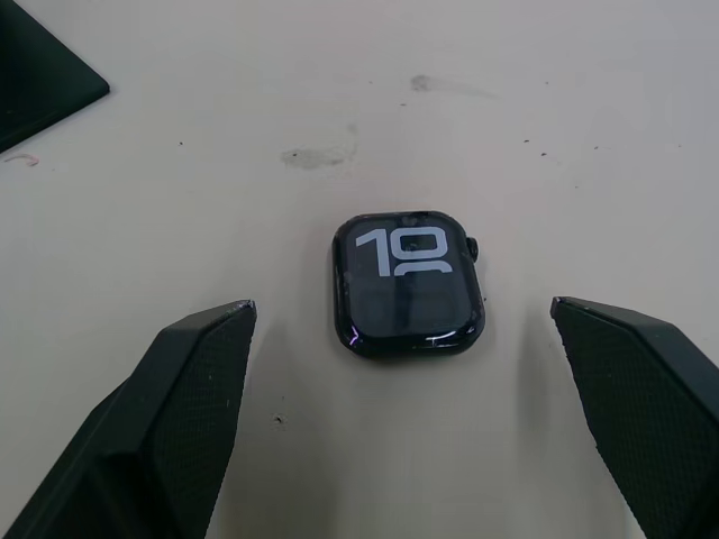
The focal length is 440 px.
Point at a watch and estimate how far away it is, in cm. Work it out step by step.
Pixel: (408, 298)
Opposite edges: (333, 289), (477, 279)
Apparent size = sqrt((477 - 333)**2 + (289 - 279)**2) = 144 px
Physical size ~ 3.5 cm
Distance = focal length * physical size / apparent size = 440 * 3.5 / 144 = 10.7 cm
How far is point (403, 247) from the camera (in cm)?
11.1
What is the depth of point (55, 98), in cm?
15.2
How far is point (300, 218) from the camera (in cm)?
13.1
